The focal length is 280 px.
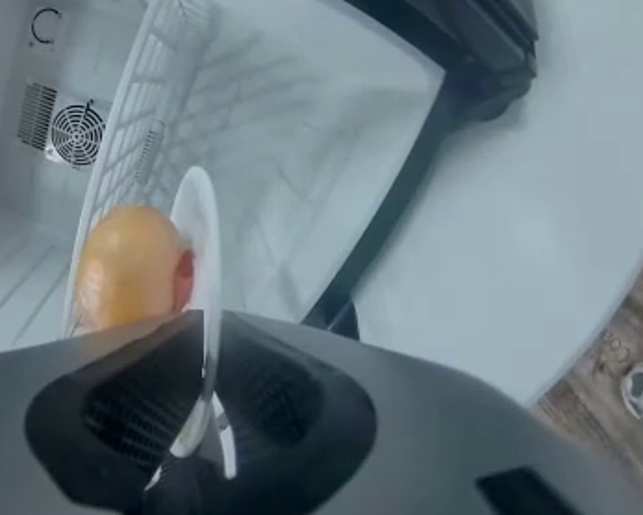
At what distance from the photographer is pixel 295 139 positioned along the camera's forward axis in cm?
30.4

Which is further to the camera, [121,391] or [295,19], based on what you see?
[295,19]

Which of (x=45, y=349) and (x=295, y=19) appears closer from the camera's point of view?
(x=45, y=349)

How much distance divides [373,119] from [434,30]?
0.251ft

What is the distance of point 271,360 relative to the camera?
93 mm

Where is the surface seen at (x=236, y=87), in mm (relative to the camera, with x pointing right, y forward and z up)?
(-91, 281, 199)

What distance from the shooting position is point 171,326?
0.311 ft

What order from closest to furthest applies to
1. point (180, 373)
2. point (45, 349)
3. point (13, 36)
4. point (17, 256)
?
point (45, 349), point (180, 373), point (13, 36), point (17, 256)

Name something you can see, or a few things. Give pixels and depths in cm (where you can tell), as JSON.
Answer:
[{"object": "bun", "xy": [125, 267], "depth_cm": 11.6}, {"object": "plate", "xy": [201, 223]}, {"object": "fan vent", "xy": [71, 132], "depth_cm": 22.4}]

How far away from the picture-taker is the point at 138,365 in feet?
0.233

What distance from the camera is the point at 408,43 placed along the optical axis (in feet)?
0.445

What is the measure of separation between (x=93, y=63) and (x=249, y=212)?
0.279 metres

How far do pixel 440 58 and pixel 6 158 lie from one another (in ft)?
1.642

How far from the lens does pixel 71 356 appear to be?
0.059 meters

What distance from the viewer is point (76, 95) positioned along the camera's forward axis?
0.681 feet

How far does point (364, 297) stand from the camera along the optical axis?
0.238 metres

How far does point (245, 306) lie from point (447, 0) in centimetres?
28.6

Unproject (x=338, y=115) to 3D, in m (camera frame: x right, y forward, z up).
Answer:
(0.021, 0.232, 0.121)
